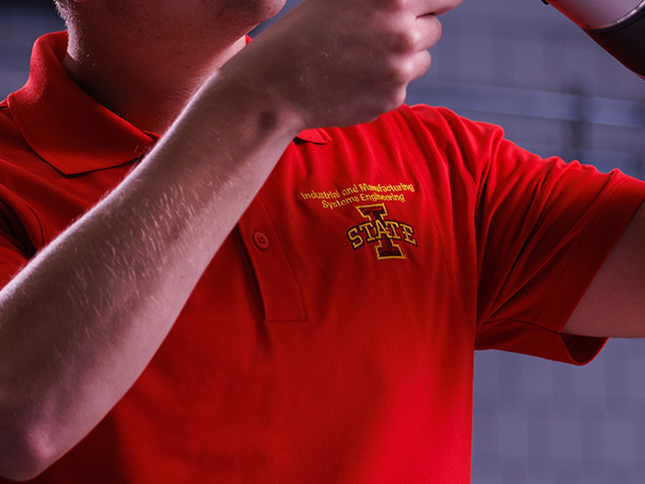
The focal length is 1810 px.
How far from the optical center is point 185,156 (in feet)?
3.44

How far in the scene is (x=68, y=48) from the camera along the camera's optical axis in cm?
149

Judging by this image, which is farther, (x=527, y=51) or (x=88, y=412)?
(x=527, y=51)

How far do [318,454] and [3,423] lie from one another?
0.26 meters

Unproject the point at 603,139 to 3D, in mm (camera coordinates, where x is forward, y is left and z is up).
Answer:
(6574, -992, 366)

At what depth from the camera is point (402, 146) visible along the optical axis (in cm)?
141

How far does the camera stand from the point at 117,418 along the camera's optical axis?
3.87 feet

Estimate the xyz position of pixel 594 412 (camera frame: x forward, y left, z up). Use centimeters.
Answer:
(649, -94, -59)

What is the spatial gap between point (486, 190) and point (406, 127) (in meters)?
0.08

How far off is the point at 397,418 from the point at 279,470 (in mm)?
100

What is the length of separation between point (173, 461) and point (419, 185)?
1.04 ft

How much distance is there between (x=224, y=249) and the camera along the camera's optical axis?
127cm

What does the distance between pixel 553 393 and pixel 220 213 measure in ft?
18.0

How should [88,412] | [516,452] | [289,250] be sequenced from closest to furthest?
[88,412], [289,250], [516,452]

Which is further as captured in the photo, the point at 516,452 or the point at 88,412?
the point at 516,452

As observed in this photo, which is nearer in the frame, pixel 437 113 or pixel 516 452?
pixel 437 113

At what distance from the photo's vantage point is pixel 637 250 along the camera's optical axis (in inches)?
53.5

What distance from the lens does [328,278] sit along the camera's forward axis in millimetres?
1281

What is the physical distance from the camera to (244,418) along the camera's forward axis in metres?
1.21

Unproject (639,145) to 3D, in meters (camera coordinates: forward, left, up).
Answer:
(6.64, -1.13, 0.35)

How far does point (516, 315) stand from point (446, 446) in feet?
0.57

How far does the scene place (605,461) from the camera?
6.48m

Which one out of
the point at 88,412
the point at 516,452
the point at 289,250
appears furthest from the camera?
the point at 516,452
